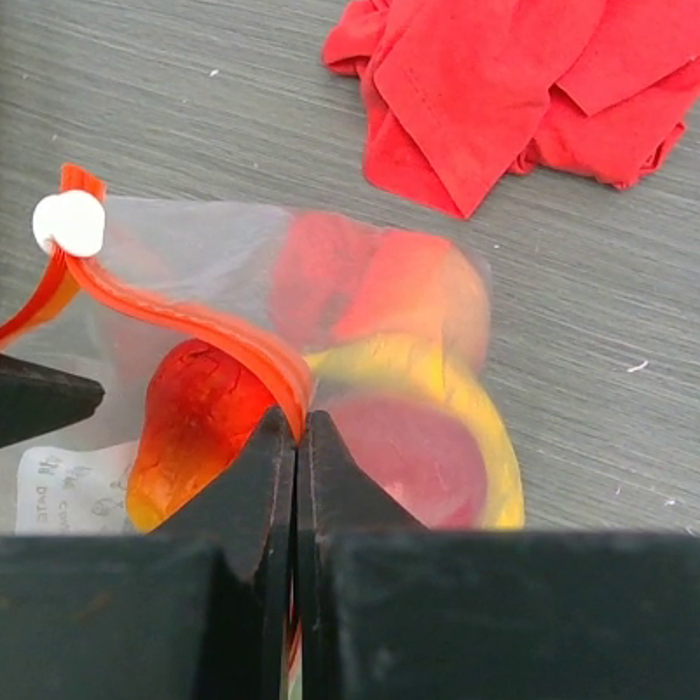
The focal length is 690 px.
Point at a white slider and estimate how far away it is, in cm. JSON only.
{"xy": [68, 219], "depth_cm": 16.0}
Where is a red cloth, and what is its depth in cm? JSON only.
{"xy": [515, 44], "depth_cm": 34.0}
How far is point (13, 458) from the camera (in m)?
0.389
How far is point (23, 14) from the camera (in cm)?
47.7
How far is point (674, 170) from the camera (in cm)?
40.1
